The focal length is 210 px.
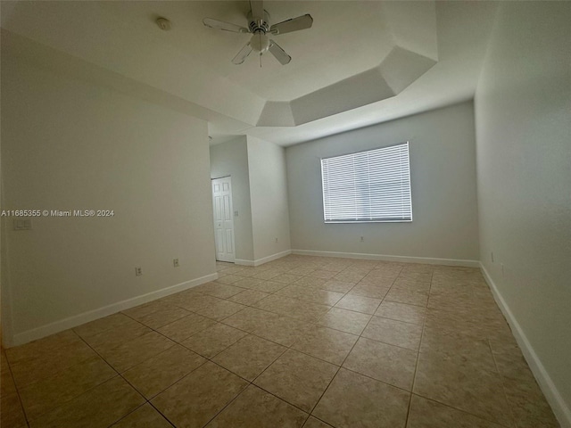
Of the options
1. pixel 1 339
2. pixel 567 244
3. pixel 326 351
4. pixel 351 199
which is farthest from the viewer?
pixel 351 199

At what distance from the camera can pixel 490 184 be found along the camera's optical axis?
2.63 meters

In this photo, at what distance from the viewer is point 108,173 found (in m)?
2.73

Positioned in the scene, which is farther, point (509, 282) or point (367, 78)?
point (367, 78)

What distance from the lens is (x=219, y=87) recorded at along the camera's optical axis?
122 inches

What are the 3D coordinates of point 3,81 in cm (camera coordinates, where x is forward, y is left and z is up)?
(208, 278, 130)

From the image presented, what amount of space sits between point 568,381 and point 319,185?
4.67m

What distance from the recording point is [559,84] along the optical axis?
41.9 inches

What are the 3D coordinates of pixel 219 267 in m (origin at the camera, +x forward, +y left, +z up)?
(4.93, 1.53, -1.24)

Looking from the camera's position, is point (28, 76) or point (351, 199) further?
point (351, 199)

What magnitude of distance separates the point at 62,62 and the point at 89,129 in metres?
0.67

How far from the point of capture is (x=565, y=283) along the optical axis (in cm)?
108

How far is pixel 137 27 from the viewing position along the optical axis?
6.77 feet

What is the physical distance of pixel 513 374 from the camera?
1.43 meters

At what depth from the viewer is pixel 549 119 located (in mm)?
1182

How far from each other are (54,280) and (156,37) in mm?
2828

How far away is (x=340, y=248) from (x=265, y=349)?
3710 mm

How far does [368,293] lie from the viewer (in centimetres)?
291

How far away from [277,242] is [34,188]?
421 centimetres

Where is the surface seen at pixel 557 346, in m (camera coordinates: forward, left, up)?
(1.17, -1.50, -0.73)

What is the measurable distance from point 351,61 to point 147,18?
2286 millimetres

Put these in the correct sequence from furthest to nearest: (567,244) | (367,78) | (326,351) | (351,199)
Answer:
(351,199) > (367,78) > (326,351) > (567,244)

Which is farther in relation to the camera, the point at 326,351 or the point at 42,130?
the point at 42,130
